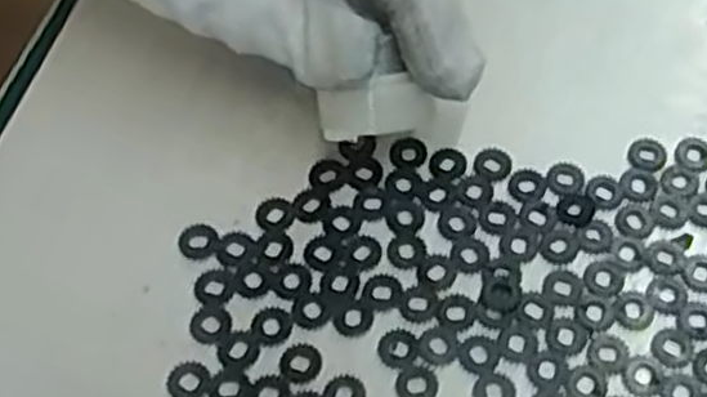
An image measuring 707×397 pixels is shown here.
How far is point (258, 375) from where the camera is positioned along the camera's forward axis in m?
0.24

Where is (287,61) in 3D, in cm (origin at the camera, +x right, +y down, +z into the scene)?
(-1.7, -3.6, 24.9)

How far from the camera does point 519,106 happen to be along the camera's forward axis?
0.28 meters

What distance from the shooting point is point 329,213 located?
0.27 m

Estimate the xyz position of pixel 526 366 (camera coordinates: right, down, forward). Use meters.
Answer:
(0.044, 0.043, 0.238)

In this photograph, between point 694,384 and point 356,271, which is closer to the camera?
point 694,384

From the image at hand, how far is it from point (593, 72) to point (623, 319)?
0.265 feet

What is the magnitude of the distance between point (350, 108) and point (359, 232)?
3.6cm

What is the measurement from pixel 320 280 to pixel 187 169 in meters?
0.05

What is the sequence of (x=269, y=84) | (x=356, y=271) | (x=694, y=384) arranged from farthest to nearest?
(x=269, y=84)
(x=356, y=271)
(x=694, y=384)

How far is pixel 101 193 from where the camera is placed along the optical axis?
10.54 inches

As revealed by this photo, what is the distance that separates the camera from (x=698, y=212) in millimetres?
254

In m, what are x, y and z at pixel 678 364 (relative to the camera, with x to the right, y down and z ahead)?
(0.082, 0.042, 0.234)

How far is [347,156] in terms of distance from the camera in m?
0.27

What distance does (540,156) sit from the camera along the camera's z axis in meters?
0.27

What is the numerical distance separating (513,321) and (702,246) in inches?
2.24

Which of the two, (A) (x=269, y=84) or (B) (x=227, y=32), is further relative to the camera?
(A) (x=269, y=84)

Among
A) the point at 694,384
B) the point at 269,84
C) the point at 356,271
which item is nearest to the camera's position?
the point at 694,384

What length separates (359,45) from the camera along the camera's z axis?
236mm

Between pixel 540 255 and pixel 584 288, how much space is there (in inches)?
0.58

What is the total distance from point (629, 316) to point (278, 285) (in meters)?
0.09

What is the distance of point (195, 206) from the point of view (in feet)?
0.88

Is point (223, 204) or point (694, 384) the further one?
point (223, 204)
